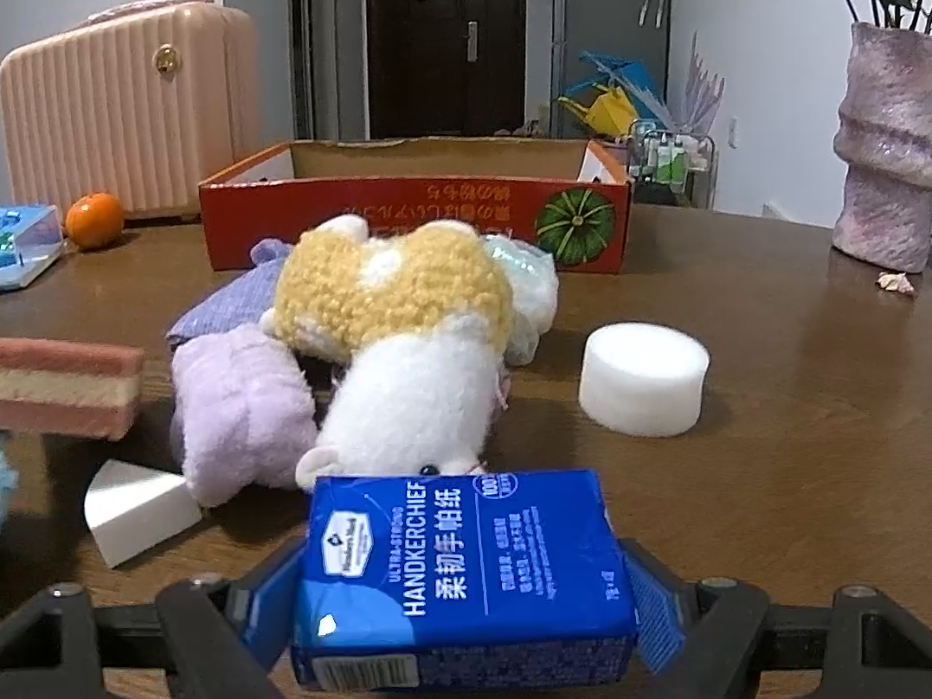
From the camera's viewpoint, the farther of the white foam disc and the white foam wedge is the white foam disc.
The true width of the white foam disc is 5.6 centimetres.
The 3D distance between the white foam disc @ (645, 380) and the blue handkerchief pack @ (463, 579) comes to 17.4 centimetres.
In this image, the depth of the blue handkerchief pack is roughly 12.0 centimetres.
